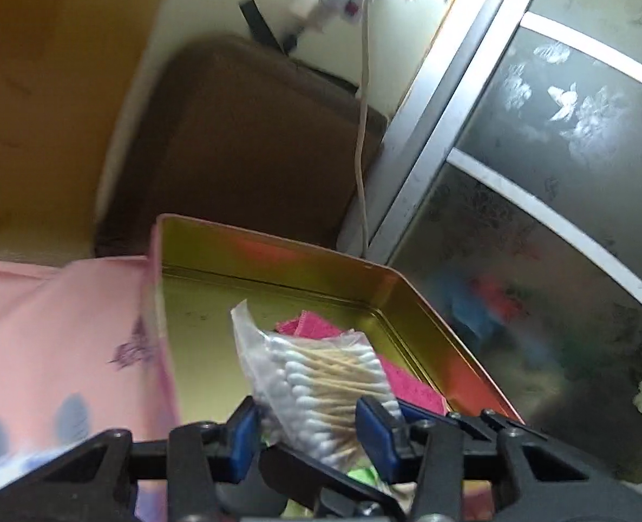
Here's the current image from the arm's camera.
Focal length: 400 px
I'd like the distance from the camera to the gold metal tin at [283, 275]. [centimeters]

Estimated at 45.9 cm.

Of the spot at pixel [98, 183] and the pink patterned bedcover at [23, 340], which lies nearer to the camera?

The pink patterned bedcover at [23, 340].

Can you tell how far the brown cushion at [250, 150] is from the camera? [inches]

17.6 in from the camera.

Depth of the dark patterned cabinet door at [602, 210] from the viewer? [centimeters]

45.3 cm from the camera.

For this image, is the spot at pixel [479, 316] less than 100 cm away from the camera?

Yes.

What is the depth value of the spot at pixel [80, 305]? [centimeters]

The camera is 29.4 cm from the spot at pixel [80, 305].

